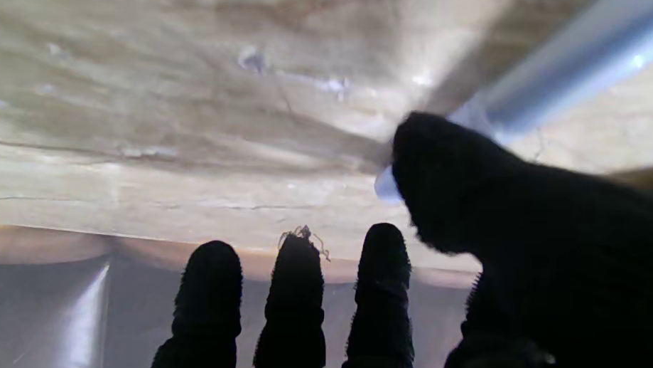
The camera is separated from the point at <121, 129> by 5 inches.
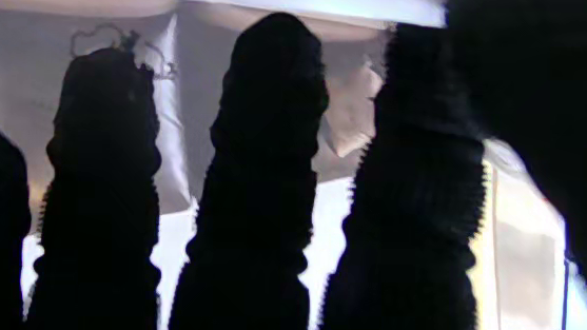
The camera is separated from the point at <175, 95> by 23 inches.
